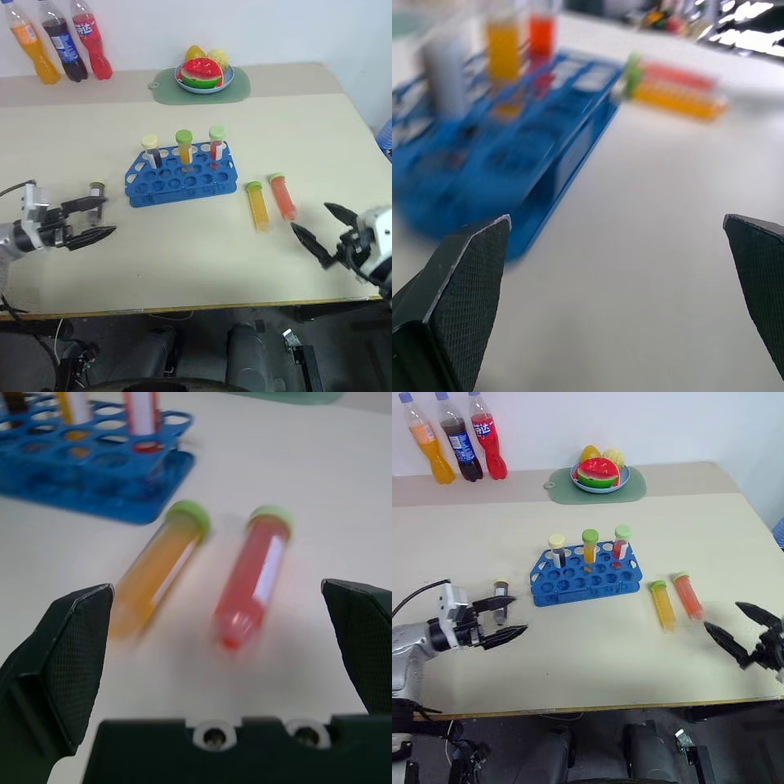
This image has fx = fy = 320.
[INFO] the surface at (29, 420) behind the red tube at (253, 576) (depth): 4.4 inches
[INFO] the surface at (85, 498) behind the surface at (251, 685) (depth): 4.3 inches
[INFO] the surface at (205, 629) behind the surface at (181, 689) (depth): 1.0 inches
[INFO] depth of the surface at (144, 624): 7.5 inches
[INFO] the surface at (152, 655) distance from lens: 7.0 inches
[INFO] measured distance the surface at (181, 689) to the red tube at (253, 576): 3.1 inches
